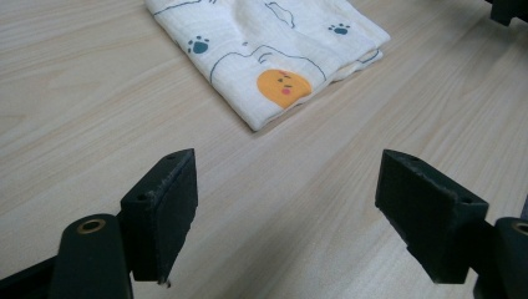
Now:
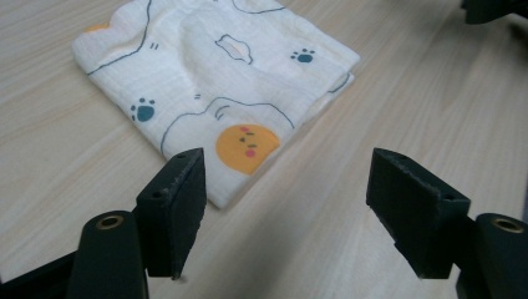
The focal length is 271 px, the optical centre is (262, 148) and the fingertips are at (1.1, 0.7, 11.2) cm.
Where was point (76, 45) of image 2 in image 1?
out of view
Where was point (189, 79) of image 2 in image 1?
[239, 30]
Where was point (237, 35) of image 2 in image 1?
[283, 5]
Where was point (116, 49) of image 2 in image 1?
out of view
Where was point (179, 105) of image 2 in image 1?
[230, 45]
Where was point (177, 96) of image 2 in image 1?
[228, 39]
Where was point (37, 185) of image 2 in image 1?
[104, 89]
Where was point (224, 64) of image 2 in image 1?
[271, 21]
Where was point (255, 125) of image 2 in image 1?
[292, 72]
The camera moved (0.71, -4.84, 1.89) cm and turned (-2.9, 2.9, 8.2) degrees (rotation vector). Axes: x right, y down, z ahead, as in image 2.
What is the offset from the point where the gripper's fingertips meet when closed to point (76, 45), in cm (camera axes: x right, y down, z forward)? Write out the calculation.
Match in image 1: out of view, so can't triangulate
Estimated depth: about 16.9 cm
Right of the camera: about -11.8 cm
Down from the camera: about -6.5 cm
Offset = (right, down, depth) - fingertips = (-11.8, -6.5, 16.9) - (1.1, 0.7, 11.2) = (-12.9, -7.2, 5.7) cm
Is that point where the fingertips would close? no
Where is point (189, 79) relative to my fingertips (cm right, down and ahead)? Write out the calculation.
Match in image 1: (239, 30)
Lens distortion: small
Without the rotation = (239, 30) rotated by (2.9, -2.9, -8.2) degrees = (206, 18)
Shift in y = 18 - 79 = -61 px
Pixels from centre = 18 - 148 = -130 px
Depth = (focal length * move down - pixels from centre * move ahead) / shift = (271 * (-4.84) - (-130) * 1.89) / (-61) = (-1311.64 - (-245.7)) / (-61) = -1065.94 / (-61) = 17.5 cm
Right of the camera = (x - centre x) * depth / focal length = (189 - 262) * 17.5 / 271 = -4.7 cm
Down from the camera = (y - centre y) * depth / focal length = (79 - 148) * 17.5 / 271 = -4.5 cm
Offset = (right, down, depth) - fingertips = (-4.7, -4.5, 17.5) - (1.1, 0.7, 11.2) = (-5.8, -5.2, 6.3) cm
Is that point where the fingertips would close? no
